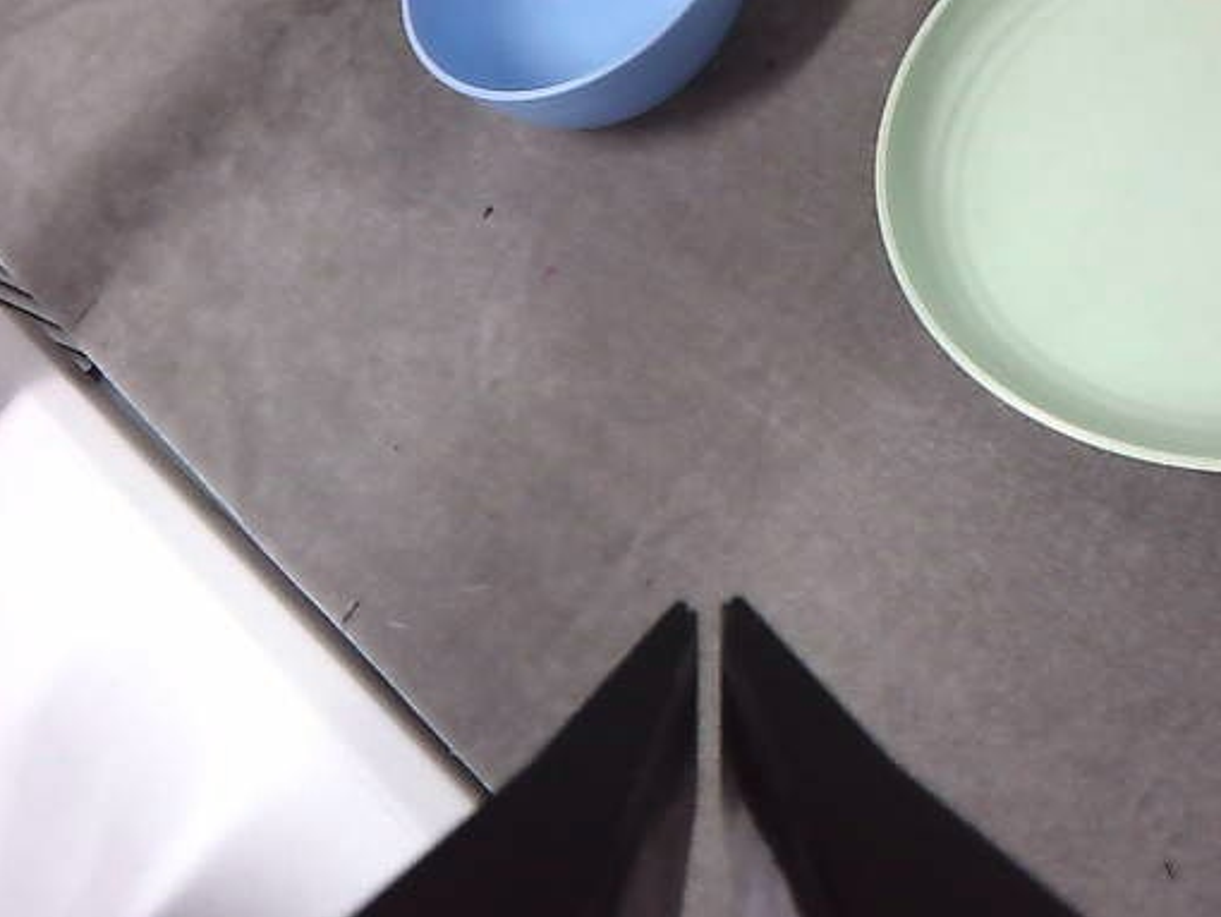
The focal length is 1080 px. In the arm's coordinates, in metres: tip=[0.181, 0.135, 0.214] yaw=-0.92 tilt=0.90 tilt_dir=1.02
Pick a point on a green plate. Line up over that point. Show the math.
Green plate: at (1188, 142)
Where the gripper would land: (1006, 791)
Error right in the image: about 0.075 m
Error up in the image: about 0.183 m
Image right, in the arm's axes = (cos(yaw), sin(yaw)) = (cos(-0.92), sin(-0.92)) = (0.606, -0.796)
Image up, in the arm's axes = (-sin(yaw), cos(yaw)) = (0.796, 0.606)
Move = error right * image right + error up * image up = 0.075 * (0.606, -0.796) + 0.183 * (0.796, 0.606) = (0.191, 0.051) m
New position = tip + move = (0.181, 0.135) + (0.191, 0.051) = (0.372, 0.186) m
Length of the move = sqrt(0.191^2 + 0.051^2) = 0.198 m
Lined up to begin with (within 0.02 m)? 0.198 >= 0.02, so no
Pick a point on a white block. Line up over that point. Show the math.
White block: at (137, 695)
Where the gripper would land: (1006, 791)
Error right in the image: about -0.313 m
Error up in the image: about 0.040 m
Image right, in the arm's axes = (cos(yaw), sin(yaw)) = (cos(-0.92), sin(-0.92)) = (0.606, -0.796)
Image up, in the arm's axes = (-sin(yaw), cos(yaw)) = (0.796, 0.606)
Move = error right * image right + error up * image up = -0.313 * (0.606, -0.796) + 0.040 * (0.796, 0.606) = (-0.158, 0.273) m
New position = tip + move = (0.181, 0.135) + (-0.158, 0.273) = (0.023, 0.408) m
Length of the move = sqrt((-0.158)^2 + 0.273^2) = 0.315 m
Lined up to begin with (within 0.02 m)? 0.315 >= 0.02, so no
